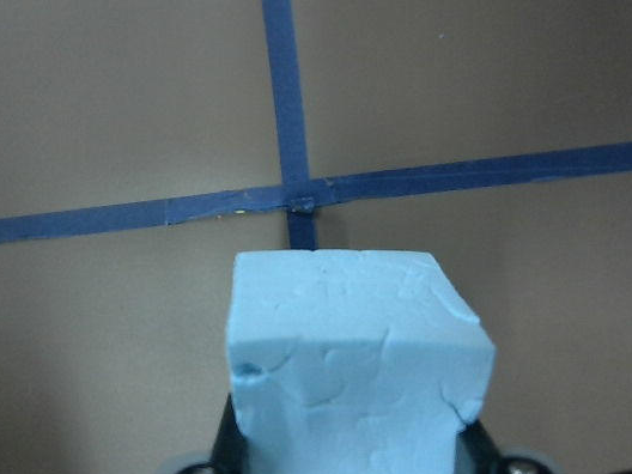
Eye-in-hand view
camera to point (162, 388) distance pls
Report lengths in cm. 22.0
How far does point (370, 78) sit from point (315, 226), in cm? 5.6
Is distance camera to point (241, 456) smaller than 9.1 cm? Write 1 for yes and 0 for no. 0
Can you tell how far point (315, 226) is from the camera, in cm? 20.4
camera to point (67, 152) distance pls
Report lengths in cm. 20.3
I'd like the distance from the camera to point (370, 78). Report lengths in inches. 7.6
